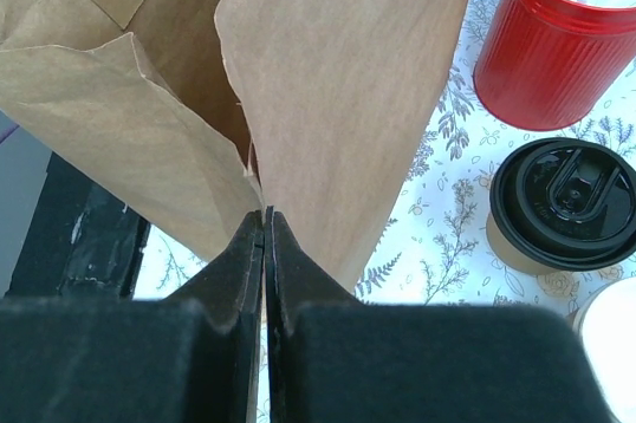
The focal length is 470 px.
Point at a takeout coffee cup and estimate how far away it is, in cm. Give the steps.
Position in the image: (568, 199)
Edge pixels: (567, 140), (567, 269)
Apparent span = 269 - 140 = 129 px
Real span ≈ 8.1 cm
Distance from the camera = focal length × real span / apparent span = 470 × 8.1 / 129 = 29.5 cm
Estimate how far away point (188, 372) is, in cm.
3.4
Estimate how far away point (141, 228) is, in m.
0.447
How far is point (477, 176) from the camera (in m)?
0.402
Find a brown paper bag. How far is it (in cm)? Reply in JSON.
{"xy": [84, 32], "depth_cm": 23.8}
